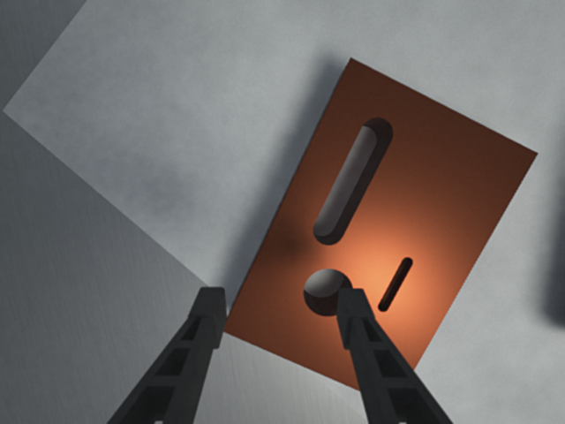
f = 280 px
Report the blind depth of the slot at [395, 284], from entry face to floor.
Approximately 0.7 cm
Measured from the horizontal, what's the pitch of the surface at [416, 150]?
Approximately 0 deg
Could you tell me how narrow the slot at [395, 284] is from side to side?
Approximately 0.7 cm
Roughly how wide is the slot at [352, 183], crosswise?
Approximately 1.7 cm
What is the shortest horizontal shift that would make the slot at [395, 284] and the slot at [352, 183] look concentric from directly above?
Approximately 6.0 cm
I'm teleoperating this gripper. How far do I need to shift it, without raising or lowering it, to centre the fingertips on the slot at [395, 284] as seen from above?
Approximately 6.2 cm
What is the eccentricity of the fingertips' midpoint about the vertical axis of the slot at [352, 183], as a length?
Approximately 6.0 cm
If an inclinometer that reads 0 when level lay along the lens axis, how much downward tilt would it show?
Approximately 83 deg
